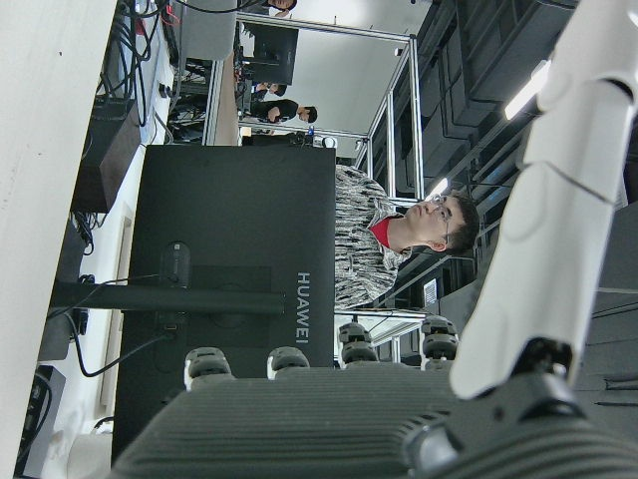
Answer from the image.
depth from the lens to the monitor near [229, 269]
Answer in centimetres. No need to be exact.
That's 70 centimetres.
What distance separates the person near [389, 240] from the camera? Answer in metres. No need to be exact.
Depth: 1.79 metres.
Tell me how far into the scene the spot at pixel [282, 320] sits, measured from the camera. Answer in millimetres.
About 690 millimetres from the camera.
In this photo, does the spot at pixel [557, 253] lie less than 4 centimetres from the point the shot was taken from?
no
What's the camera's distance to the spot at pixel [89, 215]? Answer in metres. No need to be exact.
Depth: 0.77 metres.
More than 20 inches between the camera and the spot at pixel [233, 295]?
yes
